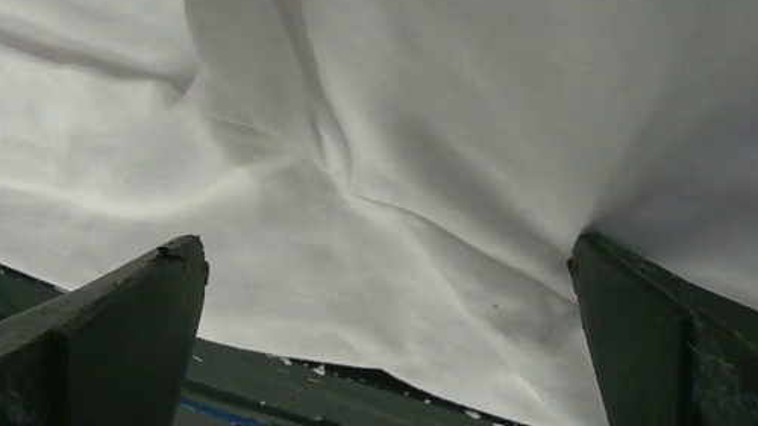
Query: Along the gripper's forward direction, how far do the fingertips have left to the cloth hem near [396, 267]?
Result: approx. 0.5 inches
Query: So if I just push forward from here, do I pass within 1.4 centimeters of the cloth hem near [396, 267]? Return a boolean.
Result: false
